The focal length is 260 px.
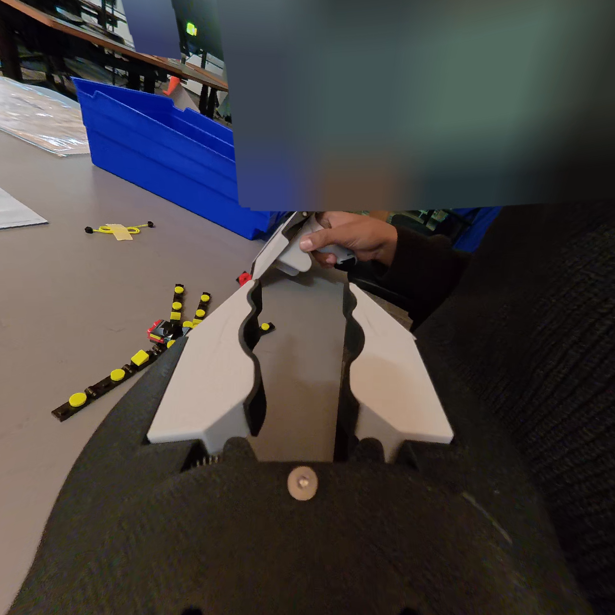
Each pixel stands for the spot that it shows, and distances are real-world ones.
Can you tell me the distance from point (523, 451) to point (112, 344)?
11.03 inches

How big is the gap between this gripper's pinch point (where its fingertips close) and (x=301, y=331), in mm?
156

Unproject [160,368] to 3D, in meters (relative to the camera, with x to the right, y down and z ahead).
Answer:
(-0.045, 0.019, 0.080)

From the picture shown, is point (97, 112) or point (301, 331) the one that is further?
point (97, 112)

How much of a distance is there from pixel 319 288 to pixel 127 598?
36.7 cm

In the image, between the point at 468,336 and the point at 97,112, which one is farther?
the point at 97,112

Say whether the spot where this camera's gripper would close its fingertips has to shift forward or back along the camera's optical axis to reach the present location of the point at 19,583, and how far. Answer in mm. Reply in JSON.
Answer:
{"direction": "back", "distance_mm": 45}

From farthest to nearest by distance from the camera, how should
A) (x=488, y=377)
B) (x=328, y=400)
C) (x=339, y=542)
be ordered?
(x=328, y=400), (x=488, y=377), (x=339, y=542)

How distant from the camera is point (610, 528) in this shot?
0.10m

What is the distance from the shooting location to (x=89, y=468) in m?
0.06

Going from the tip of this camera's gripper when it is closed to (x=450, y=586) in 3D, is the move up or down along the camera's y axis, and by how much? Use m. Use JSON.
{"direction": "down", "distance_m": 0.056}

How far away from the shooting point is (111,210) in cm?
32.6

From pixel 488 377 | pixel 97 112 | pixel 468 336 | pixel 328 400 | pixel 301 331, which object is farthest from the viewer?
pixel 97 112

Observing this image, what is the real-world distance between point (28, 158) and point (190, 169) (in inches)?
8.03

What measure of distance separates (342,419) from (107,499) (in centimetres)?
20.4

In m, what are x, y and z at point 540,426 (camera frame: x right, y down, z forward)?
(0.122, 0.062, 0.135)

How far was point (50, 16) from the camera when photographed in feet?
4.71

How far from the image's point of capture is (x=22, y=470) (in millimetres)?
132

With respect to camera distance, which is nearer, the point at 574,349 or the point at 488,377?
the point at 574,349

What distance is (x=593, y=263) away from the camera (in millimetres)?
139

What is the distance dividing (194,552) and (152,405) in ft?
0.12

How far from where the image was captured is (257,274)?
1.016 feet

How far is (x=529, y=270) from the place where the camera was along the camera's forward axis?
0.575 ft

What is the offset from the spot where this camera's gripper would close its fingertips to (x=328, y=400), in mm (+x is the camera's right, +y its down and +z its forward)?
(19, 102, 90)

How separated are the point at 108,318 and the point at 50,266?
0.08m

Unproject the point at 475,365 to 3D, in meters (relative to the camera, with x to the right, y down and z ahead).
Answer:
(0.124, 0.043, 0.191)

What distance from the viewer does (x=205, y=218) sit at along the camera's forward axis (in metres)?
0.41
